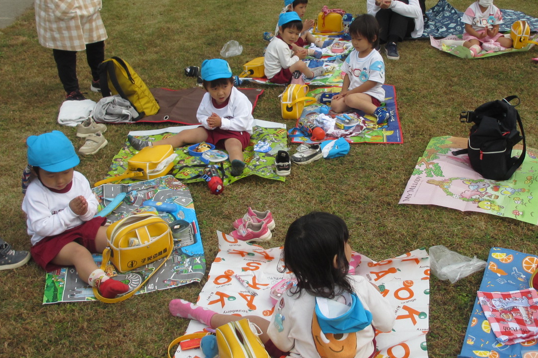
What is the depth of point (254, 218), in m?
4.10
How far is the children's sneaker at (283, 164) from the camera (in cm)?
478.5
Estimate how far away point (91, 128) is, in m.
5.41
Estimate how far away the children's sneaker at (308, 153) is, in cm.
498.0
